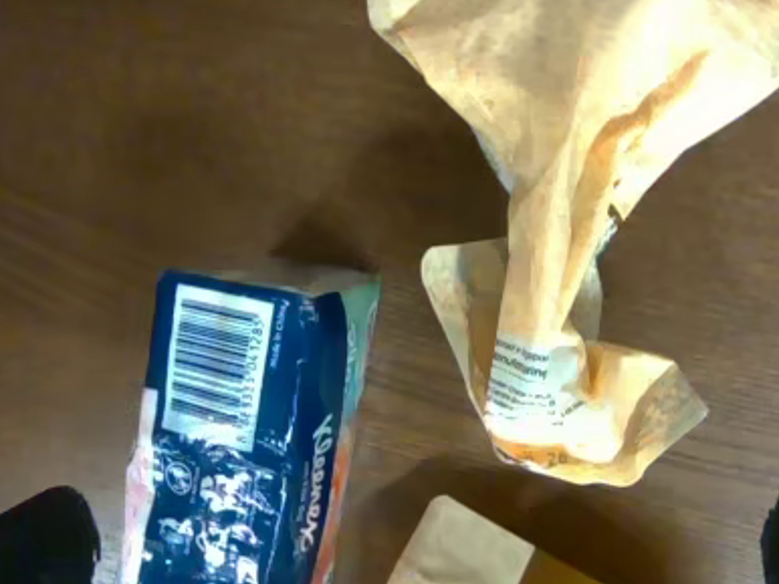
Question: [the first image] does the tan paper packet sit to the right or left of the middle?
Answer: right

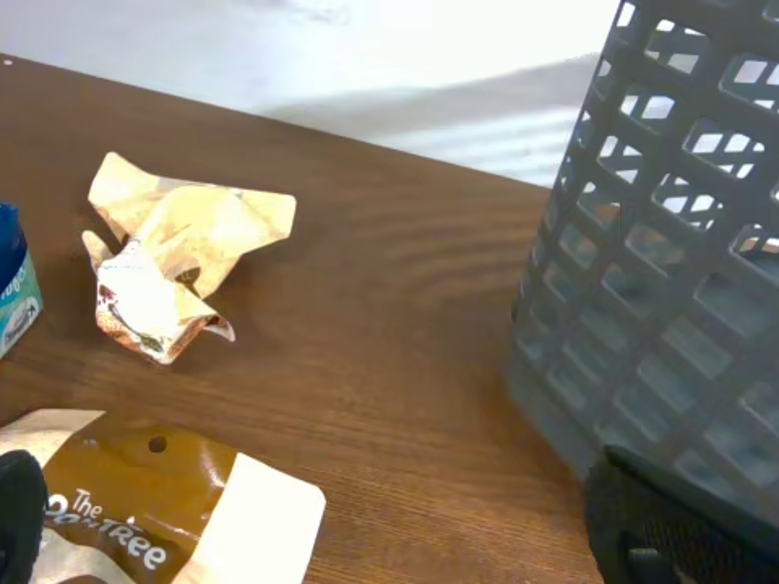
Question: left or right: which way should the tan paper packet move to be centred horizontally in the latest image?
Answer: right

